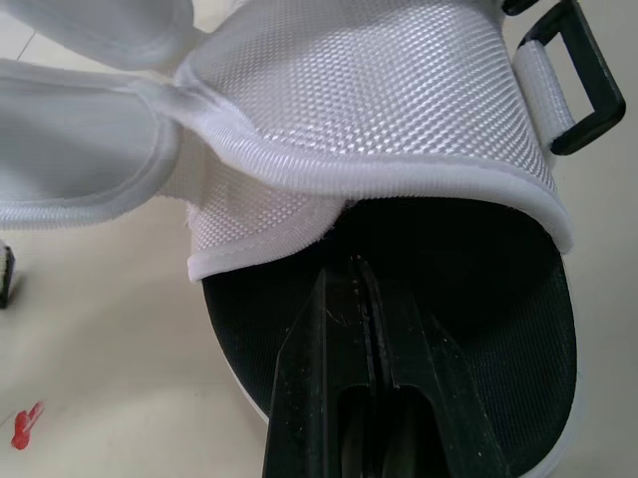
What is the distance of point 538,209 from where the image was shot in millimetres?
80

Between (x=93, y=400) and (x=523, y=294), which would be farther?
(x=93, y=400)

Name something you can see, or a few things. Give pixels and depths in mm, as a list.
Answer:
- wide strap (379, 109): 74 mm

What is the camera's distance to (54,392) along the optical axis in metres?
0.13

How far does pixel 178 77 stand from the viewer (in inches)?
3.87

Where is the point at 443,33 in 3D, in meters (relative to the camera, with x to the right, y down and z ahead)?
(0.026, -0.044, 0.084)

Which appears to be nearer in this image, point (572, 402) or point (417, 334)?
point (417, 334)

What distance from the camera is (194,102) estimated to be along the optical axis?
3.50 inches

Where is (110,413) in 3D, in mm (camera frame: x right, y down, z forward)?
(-65, 55, 121)

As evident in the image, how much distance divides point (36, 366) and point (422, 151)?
0.492 feet

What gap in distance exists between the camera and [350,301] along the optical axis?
71 mm

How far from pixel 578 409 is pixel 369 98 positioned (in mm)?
81

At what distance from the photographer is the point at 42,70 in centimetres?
8.9

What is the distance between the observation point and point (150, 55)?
4.77 inches

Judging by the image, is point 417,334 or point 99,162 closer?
point 417,334

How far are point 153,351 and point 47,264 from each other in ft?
0.25

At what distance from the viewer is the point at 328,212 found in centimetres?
8.7

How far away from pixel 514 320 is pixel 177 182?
0.299 feet
